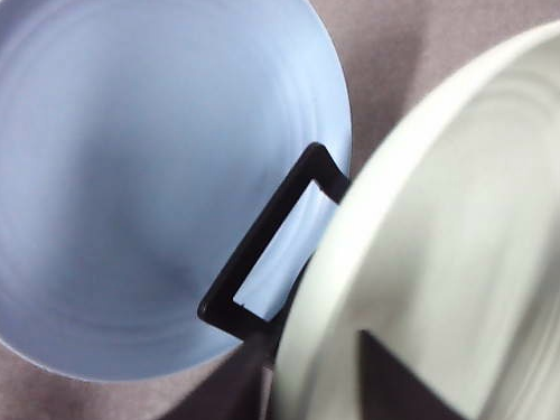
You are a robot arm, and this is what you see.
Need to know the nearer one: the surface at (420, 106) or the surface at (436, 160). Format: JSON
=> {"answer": "surface at (420, 106)"}
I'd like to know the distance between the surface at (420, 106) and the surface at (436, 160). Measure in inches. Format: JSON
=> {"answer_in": 1.4}
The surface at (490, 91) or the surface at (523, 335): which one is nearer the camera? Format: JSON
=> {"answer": "surface at (490, 91)"}
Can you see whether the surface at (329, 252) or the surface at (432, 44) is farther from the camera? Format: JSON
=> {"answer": "surface at (432, 44)"}
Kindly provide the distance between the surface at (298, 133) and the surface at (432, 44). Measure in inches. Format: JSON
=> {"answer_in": 5.5}
